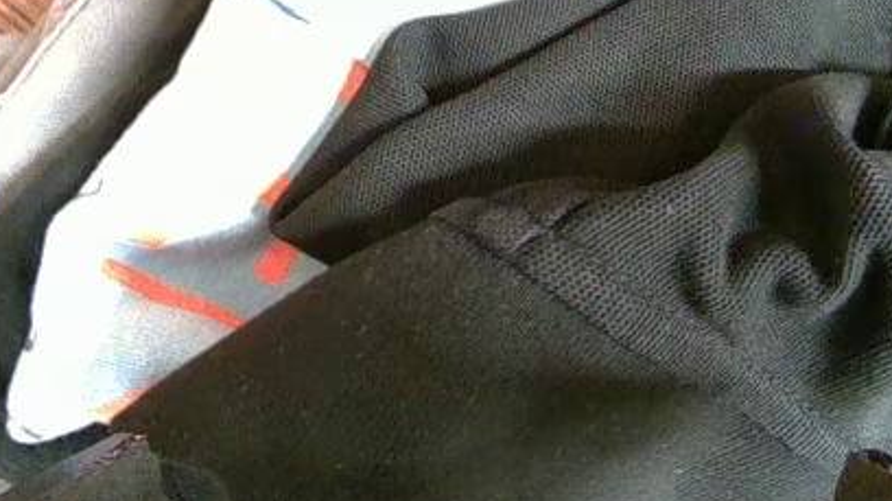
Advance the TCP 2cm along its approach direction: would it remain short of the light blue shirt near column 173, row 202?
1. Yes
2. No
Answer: 1
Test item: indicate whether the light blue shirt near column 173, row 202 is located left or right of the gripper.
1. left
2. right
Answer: 1
